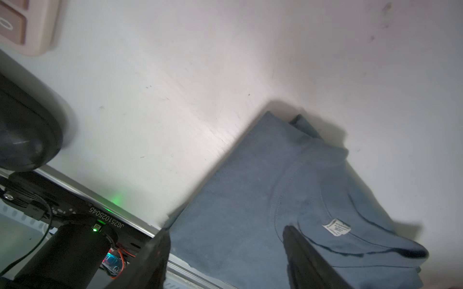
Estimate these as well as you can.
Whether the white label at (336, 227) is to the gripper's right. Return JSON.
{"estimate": true}
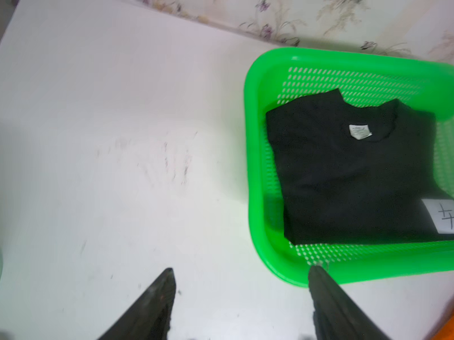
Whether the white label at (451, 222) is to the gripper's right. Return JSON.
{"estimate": true}
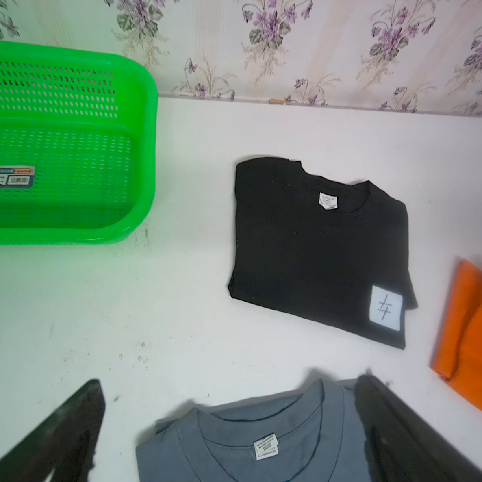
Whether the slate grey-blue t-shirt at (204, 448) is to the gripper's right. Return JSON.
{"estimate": false}
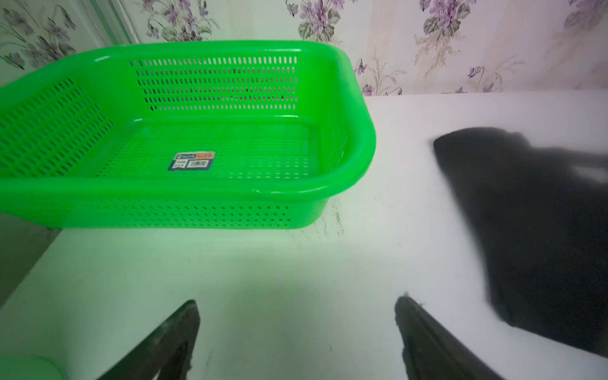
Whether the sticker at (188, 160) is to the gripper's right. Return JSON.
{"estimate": false}
